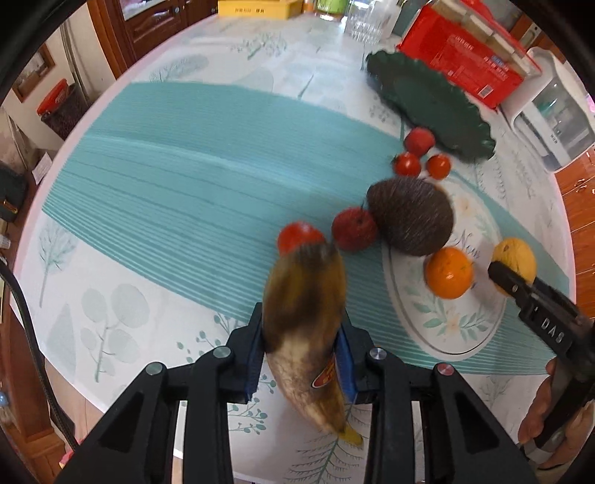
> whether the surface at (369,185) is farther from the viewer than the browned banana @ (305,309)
Yes
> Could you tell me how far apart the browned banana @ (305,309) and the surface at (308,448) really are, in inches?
6 in
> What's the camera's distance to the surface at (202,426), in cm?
4 cm
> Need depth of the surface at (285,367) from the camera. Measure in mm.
92 mm
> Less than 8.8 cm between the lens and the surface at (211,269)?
No
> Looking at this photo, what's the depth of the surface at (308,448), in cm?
13 cm
